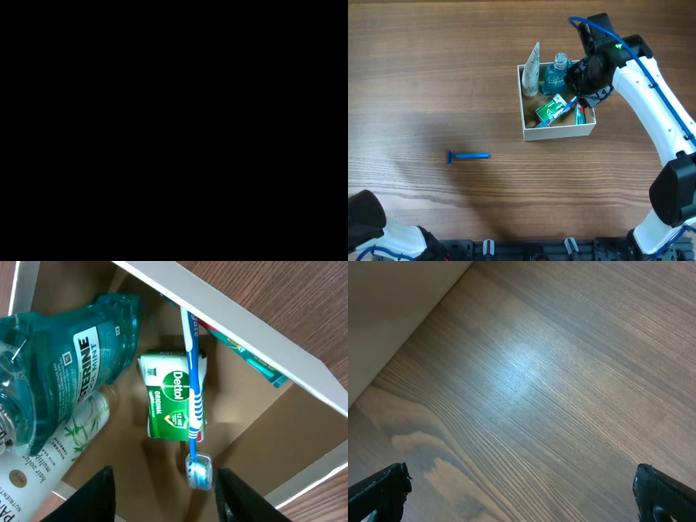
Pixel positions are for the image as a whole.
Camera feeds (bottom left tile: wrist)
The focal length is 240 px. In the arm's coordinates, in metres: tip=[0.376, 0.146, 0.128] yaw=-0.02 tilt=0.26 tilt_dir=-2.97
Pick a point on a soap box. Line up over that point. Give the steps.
Soap box: pixel (172, 405)
Where the gripper would land: (207, 369)
Offset right in the picture ≈ -0.027 m
Offset up in the picture ≈ -0.033 m
Picture right, in the arm's axes = (cos(yaw), sin(yaw)) = (cos(-0.02), sin(-0.02)) = (1.000, -0.020)
Picture up, in the arm's axes = (-sin(yaw), cos(yaw)) = (0.020, 1.000)
Move = offset right × picture right + offset up × picture up = -0.027 × (1.000, -0.020) + (-0.033) × (0.020, 1.000) = (-0.028, -0.032) m
New position = tip + move = (0.376, 0.146) + (-0.028, -0.032) = (0.348, 0.114) m
Distance to move = √((-0.028)² + (-0.032)²) = 0.043 m
Lined up before the move (within 0.02 m)? 0.043 ≥ 0.02, so no
